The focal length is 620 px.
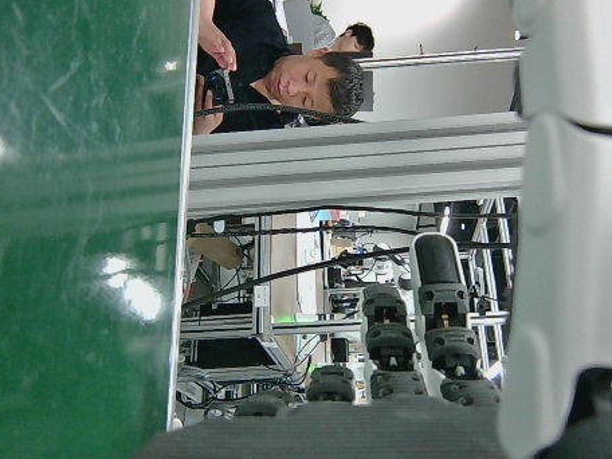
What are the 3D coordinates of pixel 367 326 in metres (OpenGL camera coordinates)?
(0.023, -0.037, -0.233)

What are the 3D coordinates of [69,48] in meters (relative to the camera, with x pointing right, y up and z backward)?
(-0.073, 0.055, -0.195)

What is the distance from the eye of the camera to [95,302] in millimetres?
205

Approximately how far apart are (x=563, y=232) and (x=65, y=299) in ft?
0.51

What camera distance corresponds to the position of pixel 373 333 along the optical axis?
22.5cm

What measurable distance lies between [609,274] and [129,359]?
199 mm

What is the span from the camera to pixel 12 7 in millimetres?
161

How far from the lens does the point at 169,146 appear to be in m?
0.30

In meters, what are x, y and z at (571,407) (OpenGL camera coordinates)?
(0.027, -0.018, -0.063)

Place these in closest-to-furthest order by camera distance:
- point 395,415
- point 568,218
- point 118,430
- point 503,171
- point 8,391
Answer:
point 568,218, point 395,415, point 8,391, point 118,430, point 503,171

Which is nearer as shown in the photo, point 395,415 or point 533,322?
point 533,322

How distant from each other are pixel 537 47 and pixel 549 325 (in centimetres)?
3.2

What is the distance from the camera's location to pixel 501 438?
2.90 inches

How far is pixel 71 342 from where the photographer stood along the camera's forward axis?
0.612 ft

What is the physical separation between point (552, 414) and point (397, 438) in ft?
0.12

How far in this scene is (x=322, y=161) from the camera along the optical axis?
0.49 metres

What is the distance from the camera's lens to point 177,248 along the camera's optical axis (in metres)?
0.30

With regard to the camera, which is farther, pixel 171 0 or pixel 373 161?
pixel 373 161

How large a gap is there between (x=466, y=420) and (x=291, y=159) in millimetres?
407

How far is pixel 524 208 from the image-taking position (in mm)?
70

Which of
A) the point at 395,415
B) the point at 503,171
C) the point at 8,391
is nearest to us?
the point at 395,415

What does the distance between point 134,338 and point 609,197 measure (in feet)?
0.67

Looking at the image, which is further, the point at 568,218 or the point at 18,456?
the point at 18,456
